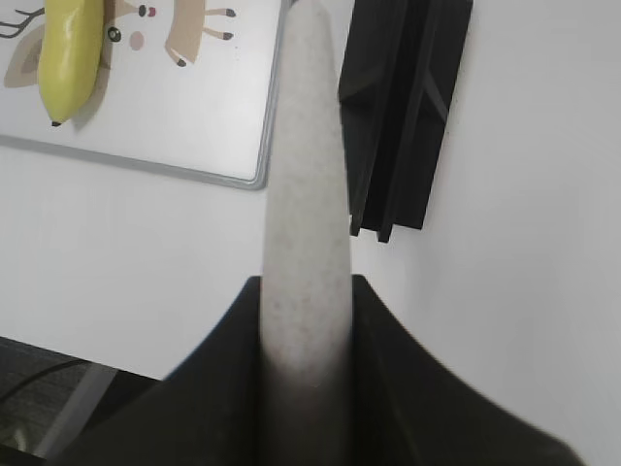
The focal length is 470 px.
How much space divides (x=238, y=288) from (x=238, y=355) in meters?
0.284

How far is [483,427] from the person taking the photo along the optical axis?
0.061 metres

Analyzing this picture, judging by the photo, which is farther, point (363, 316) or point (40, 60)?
point (40, 60)

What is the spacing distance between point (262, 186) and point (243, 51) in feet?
0.313

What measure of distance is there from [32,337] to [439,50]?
0.379 metres

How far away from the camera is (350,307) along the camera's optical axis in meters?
0.095

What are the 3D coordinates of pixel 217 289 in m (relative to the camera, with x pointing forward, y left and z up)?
(0.363, 0.072, -0.057)

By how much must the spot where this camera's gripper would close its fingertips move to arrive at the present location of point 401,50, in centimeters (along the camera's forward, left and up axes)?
(9.0, -4.0, 9.8)

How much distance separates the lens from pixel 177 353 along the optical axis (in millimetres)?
372

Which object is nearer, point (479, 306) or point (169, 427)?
point (169, 427)

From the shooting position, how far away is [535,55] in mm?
321

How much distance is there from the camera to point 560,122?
1.061 ft

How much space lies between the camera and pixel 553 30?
31.8cm

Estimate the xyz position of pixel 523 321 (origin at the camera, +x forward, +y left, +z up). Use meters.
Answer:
(0.340, -0.150, -0.076)

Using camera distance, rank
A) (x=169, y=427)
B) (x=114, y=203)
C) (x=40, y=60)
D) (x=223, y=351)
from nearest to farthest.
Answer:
(x=169, y=427), (x=223, y=351), (x=40, y=60), (x=114, y=203)

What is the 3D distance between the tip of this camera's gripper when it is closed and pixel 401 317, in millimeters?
243

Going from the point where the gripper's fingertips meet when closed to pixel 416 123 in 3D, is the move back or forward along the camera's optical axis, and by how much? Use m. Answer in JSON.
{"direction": "forward", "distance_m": 0.207}

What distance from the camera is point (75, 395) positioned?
2.865 ft

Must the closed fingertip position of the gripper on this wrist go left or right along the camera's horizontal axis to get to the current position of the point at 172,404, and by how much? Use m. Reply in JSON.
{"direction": "left", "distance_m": 0.019}

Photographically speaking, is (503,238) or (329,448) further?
(503,238)

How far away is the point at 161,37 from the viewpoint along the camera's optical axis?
34.1cm

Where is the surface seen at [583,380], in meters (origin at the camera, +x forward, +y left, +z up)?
(0.340, -0.192, -0.117)

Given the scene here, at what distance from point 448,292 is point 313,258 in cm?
27.9

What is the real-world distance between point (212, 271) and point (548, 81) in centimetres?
27.2

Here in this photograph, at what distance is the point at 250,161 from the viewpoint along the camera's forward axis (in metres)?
0.344

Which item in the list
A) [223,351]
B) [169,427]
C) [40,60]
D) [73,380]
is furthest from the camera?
[73,380]

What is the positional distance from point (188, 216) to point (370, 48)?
7.03 inches
